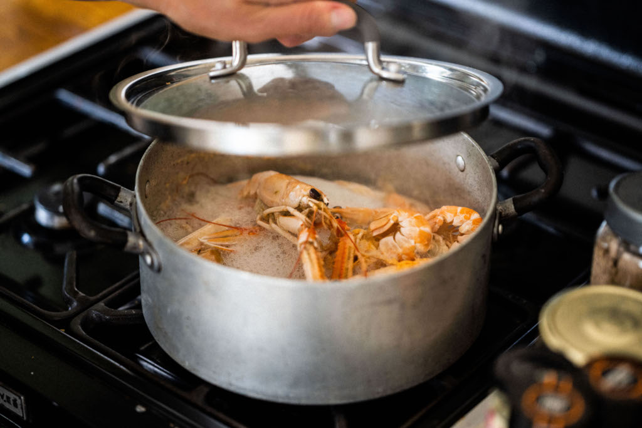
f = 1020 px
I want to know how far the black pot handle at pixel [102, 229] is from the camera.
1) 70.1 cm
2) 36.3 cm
1

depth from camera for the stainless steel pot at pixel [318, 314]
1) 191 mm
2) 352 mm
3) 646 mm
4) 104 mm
3

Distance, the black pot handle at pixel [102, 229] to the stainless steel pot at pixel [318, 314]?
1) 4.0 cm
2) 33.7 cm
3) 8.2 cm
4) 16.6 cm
4

